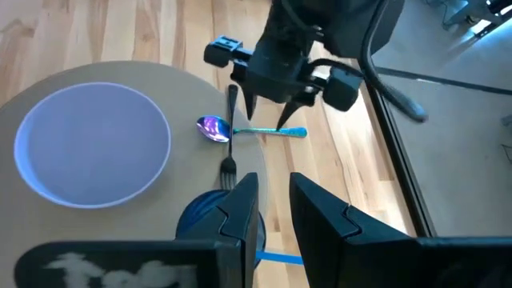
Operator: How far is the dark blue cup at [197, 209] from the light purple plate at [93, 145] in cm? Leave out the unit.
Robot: 18.9
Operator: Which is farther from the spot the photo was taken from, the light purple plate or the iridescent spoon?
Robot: iridescent spoon
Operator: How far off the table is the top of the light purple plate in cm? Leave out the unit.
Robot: 7.5
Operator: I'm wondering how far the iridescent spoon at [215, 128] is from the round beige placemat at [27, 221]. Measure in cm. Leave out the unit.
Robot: 24.9
